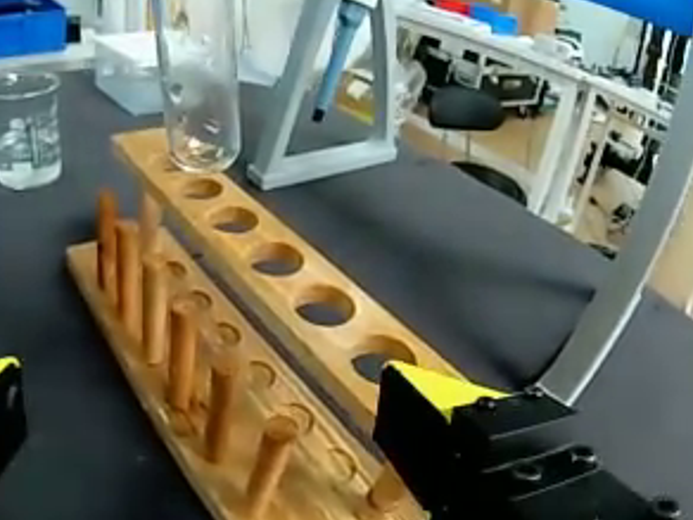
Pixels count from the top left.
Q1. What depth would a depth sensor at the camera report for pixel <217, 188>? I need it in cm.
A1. 23.0

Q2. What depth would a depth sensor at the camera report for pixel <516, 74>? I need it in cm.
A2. 332.5

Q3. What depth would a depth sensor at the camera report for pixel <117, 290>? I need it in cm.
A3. 22.3

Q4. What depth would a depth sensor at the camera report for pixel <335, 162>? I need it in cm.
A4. 45.2

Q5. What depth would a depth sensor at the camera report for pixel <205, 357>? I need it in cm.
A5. 23.3

